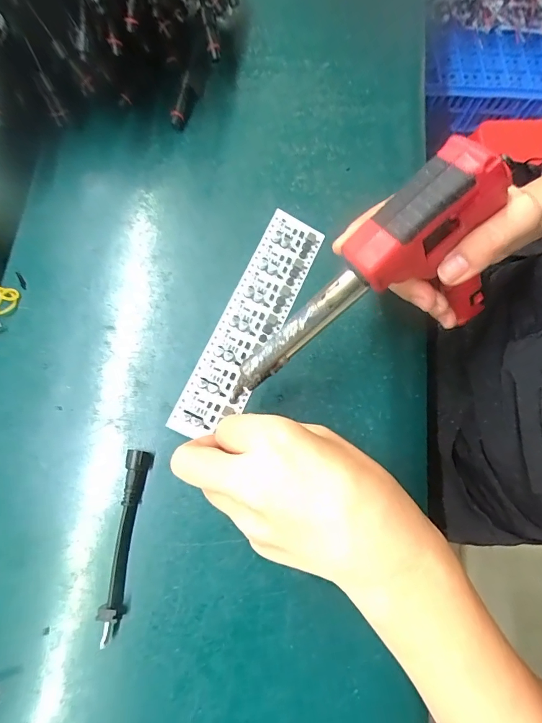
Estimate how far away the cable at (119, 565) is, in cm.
23.7
